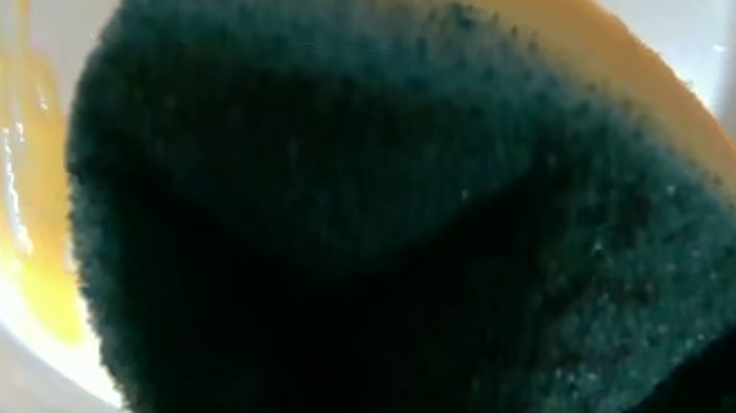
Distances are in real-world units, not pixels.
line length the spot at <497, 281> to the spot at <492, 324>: 0.004 m
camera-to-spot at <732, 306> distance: 0.065 m
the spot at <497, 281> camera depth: 0.064 m
